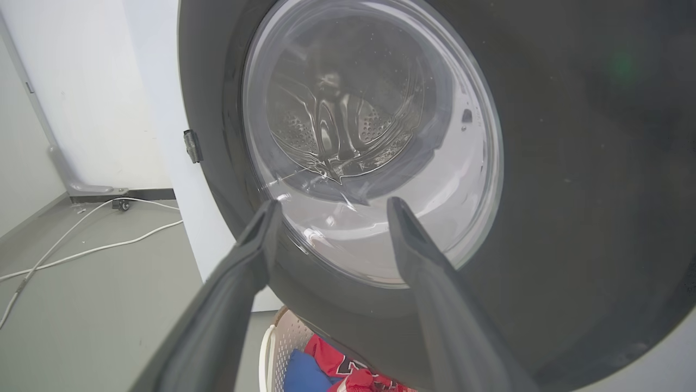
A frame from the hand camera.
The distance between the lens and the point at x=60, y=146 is 92.1 cm.
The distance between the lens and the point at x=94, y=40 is 78.0 cm.
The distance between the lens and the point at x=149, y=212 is 101.9 cm.
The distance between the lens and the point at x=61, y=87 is 82.9 cm.
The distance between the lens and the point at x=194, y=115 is 36.4 cm.
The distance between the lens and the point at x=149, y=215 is 99.4 cm.
